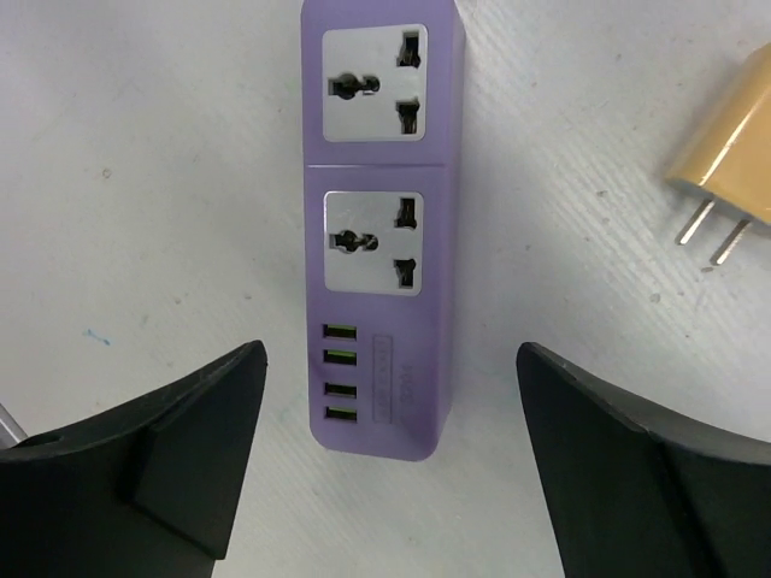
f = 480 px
1. To narrow the gap between the purple strip and the yellow plug by nudging only the yellow plug, which side of the yellow plug do you touch, left or right, in the camera's view?
right
2. If the two objects switched spots, which would shift left in the camera's view, the yellow plug or the purple strip?
the yellow plug
